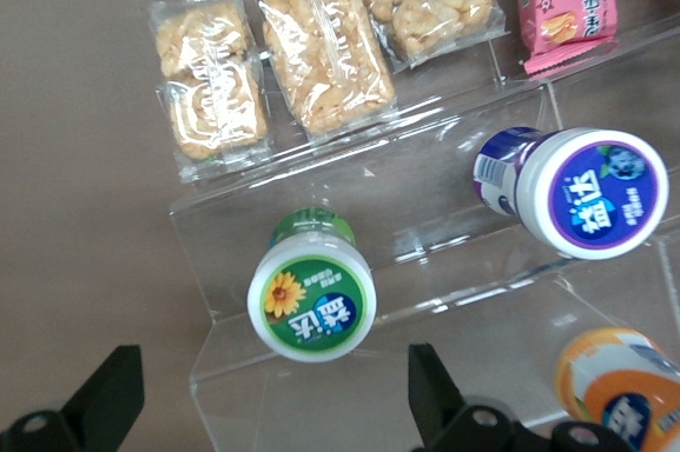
Q: Compute the x-y correction (end-effector frame, no approach) needed to point the gripper at the blue gum bottle located at (573, 190).
A) right by 11.8 cm, up by 5.1 cm
B) right by 11.8 cm, down by 5.1 cm
C) left by 11.8 cm, down by 5.1 cm
D) left by 11.8 cm, up by 5.1 cm
A: A
Q: Is 2 cm more than the distance from the fingertips to the green gum located at (311, 290)?
A) Yes
B) No
A: B
Q: lateral delta fingertips to the orange-labelled bottle located at (620, 398)
A) right by 13.3 cm
B) left by 13.3 cm
A: A
Q: vertical offset of the orange-labelled bottle located at (620, 398) from the tool axis in the end effector's frame?
A) down by 3.0 cm
B) up by 3.0 cm
A: A
Q: Measured only along the gripper's pointing direction, how far away from the fingertips is the blue gum bottle located at (573, 190)?
A) 3.6 cm
B) 2.4 cm
A: A
Q: How far forward is the orange-labelled bottle located at (620, 398), measured from the fingertips along where the gripper points?
A: 1.9 cm
